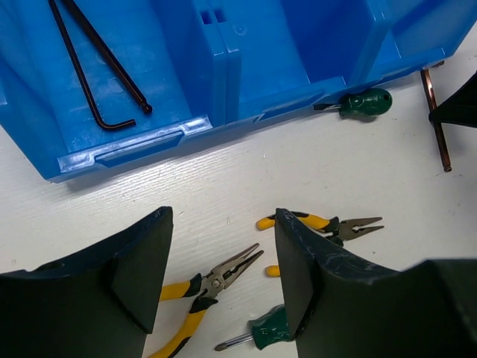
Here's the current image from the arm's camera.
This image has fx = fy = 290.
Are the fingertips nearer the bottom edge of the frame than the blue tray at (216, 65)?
yes

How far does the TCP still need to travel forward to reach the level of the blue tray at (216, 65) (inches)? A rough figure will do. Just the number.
5

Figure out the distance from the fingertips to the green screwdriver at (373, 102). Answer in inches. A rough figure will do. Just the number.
11

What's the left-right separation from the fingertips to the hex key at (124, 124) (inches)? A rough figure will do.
4 left

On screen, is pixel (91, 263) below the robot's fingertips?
yes

